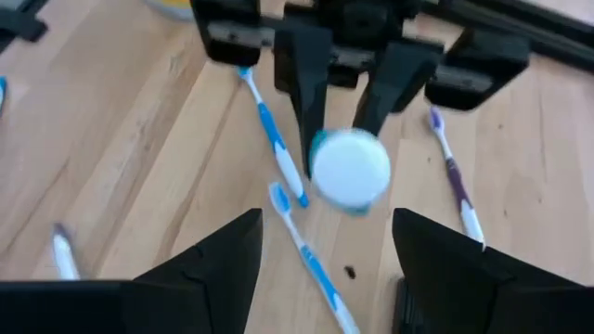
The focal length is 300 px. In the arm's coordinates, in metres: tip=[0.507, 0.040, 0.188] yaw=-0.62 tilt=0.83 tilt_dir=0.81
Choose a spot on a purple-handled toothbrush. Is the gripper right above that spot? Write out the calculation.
Purple-handled toothbrush: at (438, 124)
Where the gripper would land: (327, 219)
Offset right in the picture ≈ 0.177 m
Offset up in the picture ≈ 0.167 m
Picture right, in the arm's axes = (cos(yaw), sin(yaw)) = (cos(-0.62), sin(-0.62)) = (0.814, -0.581)
Picture up, in the arm's axes = (-sin(yaw), cos(yaw)) = (0.581, 0.814)
Move = offset right * picture right + offset up * picture up = 0.177 * (0.814, -0.581) + 0.167 * (0.581, 0.814) = (0.241, 0.033) m
New position = tip + move = (0.507, 0.040) + (0.241, 0.033) = (0.748, 0.073) m
Distance to move = sqrt(0.241^2 + 0.033^2) = 0.243 m
Lined up (within 0.02 m)? 0.243 >= 0.02, so no
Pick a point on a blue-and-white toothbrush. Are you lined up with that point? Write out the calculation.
Blue-and-white toothbrush: at (279, 199)
Where the gripper would land: (327, 219)
Offset right in the picture ≈ -0.002 m
Offset up in the picture ≈ 0.070 m
Picture right, in the arm's axes = (cos(yaw), sin(yaw)) = (cos(-0.62), sin(-0.62)) = (0.814, -0.581)
Picture up, in the arm's axes = (-sin(yaw), cos(yaw)) = (0.581, 0.814)
Move = offset right * picture right + offset up * picture up = -0.002 * (0.814, -0.581) + 0.070 * (0.581, 0.814) = (0.039, 0.058) m
New position = tip + move = (0.507, 0.040) + (0.039, 0.058) = (0.546, 0.098) m
Distance to move = sqrt(0.039^2 + 0.058^2) = 0.070 m
Lined up (within 0.02 m)? 0.070 >= 0.02, so no
